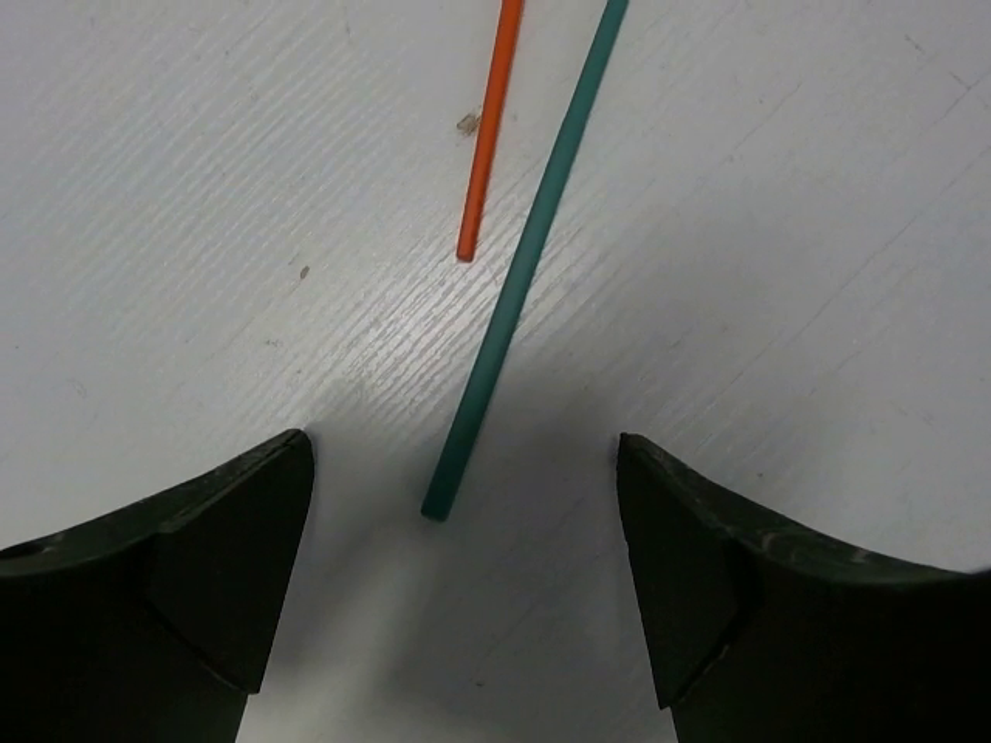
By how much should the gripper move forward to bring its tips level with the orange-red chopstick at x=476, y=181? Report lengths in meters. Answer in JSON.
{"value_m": 0.05}
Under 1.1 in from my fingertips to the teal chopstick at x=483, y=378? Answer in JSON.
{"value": true}
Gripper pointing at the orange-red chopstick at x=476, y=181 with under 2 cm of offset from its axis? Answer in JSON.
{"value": false}
